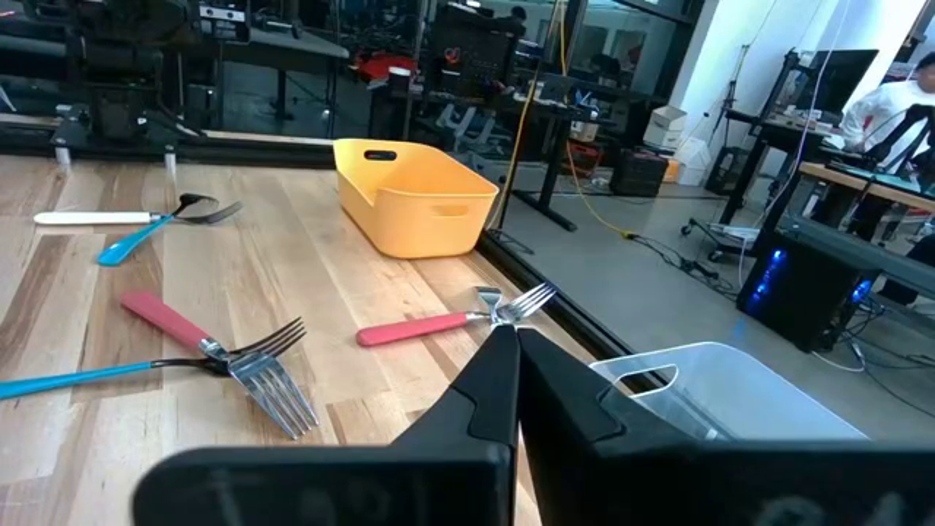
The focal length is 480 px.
If the camera image is displayed rotated a half-turn, which side, right or left, would the teal handle near 18,387 be on relative to the fork near 387,333? Return JSON.
Answer:
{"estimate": "right"}
Suppose the fork near 387,333 stays put and the teal handle near 18,387 gets nudged away from it. Seen from the camera, does the teal handle near 18,387 slide left or right? Return JSON.
Answer:
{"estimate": "left"}
